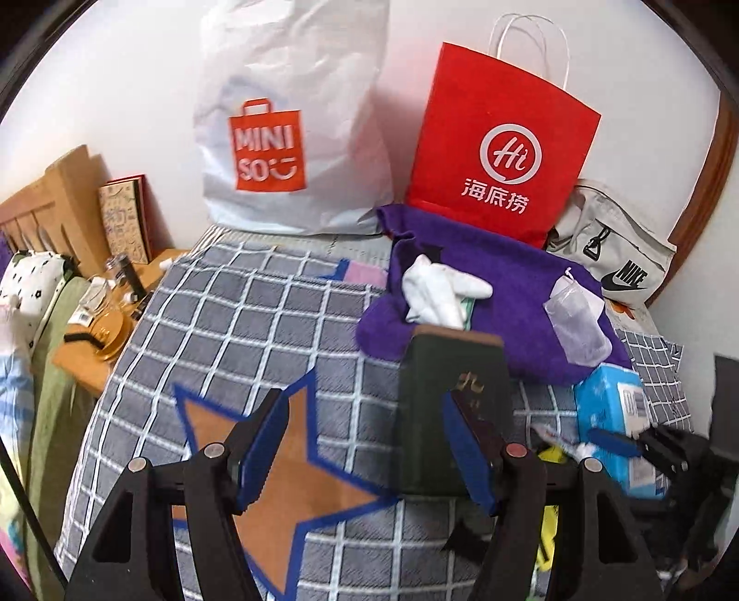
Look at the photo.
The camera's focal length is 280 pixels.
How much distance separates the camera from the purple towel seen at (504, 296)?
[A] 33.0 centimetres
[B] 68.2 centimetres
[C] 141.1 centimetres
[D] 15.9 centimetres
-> [A]
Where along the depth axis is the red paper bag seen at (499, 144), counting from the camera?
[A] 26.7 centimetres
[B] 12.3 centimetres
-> [A]
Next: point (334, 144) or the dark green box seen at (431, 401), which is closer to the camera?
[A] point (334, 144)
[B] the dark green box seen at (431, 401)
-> [B]
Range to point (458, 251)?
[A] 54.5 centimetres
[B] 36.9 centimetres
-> [B]
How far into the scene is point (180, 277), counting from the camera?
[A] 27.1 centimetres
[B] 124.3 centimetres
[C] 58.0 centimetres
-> [A]
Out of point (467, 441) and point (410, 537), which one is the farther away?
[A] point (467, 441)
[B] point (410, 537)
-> [B]
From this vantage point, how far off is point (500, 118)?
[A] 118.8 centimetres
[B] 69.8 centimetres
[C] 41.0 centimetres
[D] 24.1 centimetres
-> [D]
